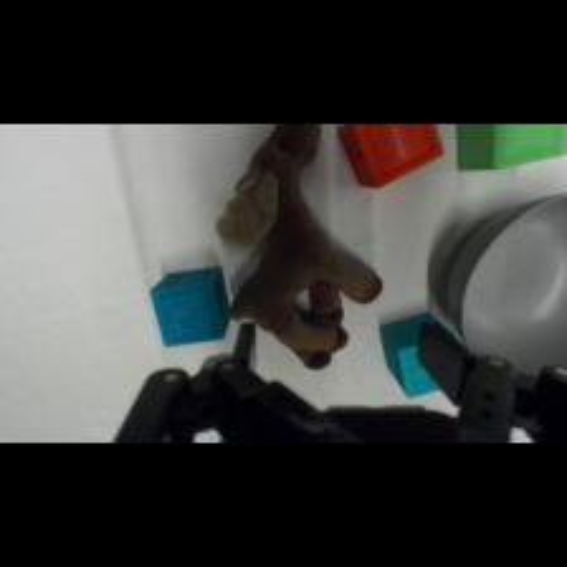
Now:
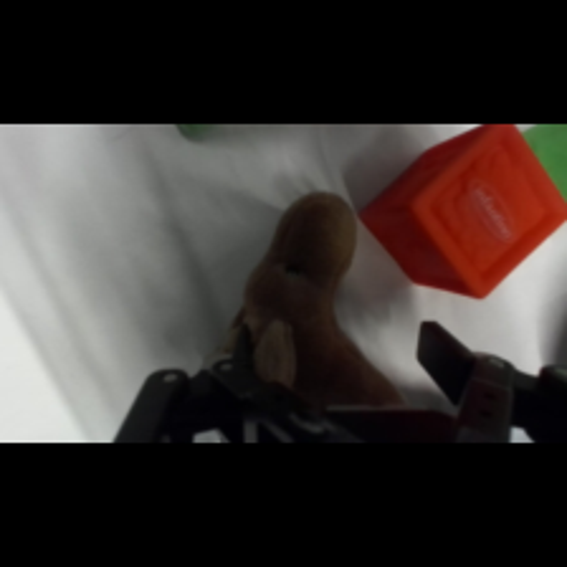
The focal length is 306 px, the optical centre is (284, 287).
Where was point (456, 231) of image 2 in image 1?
[375, 144]
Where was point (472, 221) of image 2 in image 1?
[385, 141]
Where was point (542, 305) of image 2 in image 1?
[441, 226]
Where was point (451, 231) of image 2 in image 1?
[372, 143]
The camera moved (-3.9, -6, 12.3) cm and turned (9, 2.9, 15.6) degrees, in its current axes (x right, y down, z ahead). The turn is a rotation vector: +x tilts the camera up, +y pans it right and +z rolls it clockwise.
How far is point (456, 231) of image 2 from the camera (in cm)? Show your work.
Match in image 1: (375, 144)
Lens distortion: small
With the camera's turn undone = (375, 144) rotated by (-9, -2.9, -15.6) degrees = (321, 184)
Shift in x = 321 - 456 = -135 px
Pixels from centre = 321 - 284 = 37 px
Depth = (focal length * move right - pixels from centre * move ahead) / shift = (306 * (-3.9) - 37 * 12.3) / (-135) = (-1193.4 - 455.1) / (-135) = -1648.5 / (-135) = 12.2 cm
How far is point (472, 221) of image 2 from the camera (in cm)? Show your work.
Match in image 1: (385, 141)
Lens distortion: small
With the camera's turn undone = (385, 141) rotated by (-9, -2.9, -15.6) degrees = (329, 179)
Shift in x = 329 - 472 = -143 px
Pixels from centre = 329 - 284 = 45 px
Depth = (focal length * move right - pixels from centre * move ahead) / shift = (306 * (-3.9) - 45 * 12.3) / (-143) = (-1193.4 - 553.5) / (-143) = -1746.9 / (-143) = 12.2 cm
